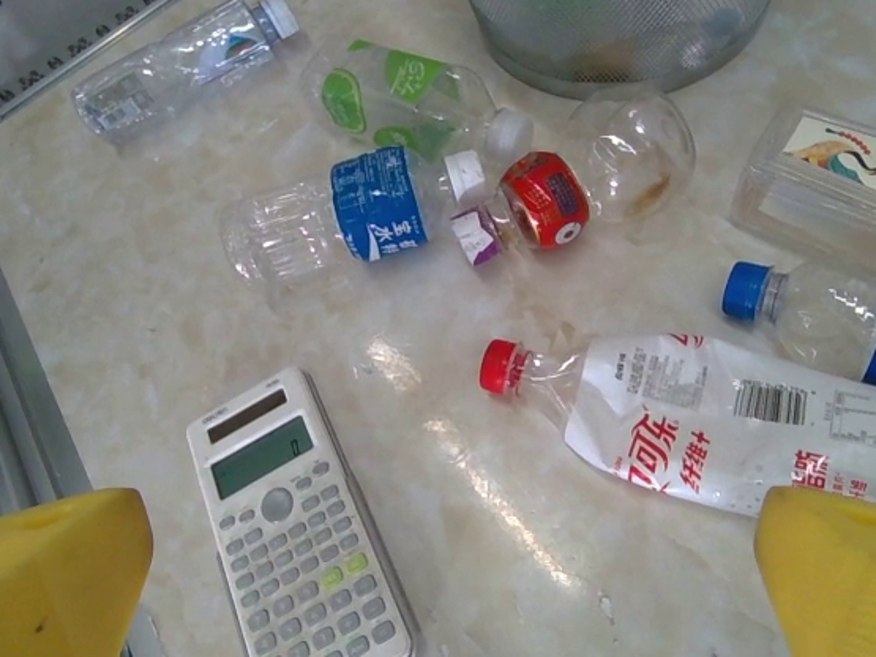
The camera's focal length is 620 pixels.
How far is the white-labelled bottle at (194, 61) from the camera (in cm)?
47.4
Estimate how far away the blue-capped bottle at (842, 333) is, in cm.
29.4
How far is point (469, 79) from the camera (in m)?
0.399
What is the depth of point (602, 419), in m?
0.306
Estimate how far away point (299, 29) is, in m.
0.532
